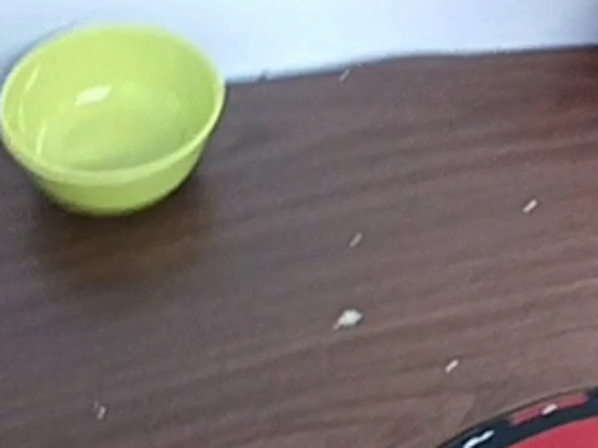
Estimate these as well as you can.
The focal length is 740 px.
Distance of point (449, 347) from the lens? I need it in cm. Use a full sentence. From where the picture was taken, point (449, 347) is about 35.5 cm away.
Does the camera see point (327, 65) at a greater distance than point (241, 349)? yes
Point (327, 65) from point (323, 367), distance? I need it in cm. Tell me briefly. Straight-line distance, point (327, 65) to point (323, 367): 21.5 cm.
